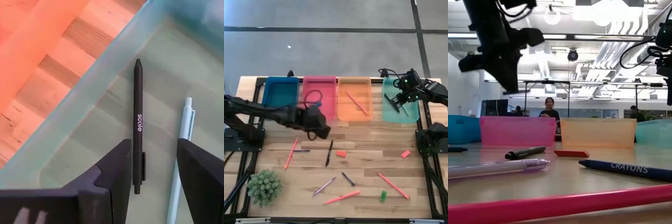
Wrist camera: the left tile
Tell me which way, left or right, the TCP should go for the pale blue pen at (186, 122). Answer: right
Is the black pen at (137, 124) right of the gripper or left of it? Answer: left
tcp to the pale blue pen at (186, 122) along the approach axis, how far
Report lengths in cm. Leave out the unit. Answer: 11.0
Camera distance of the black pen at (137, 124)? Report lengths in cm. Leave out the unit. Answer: 22.0
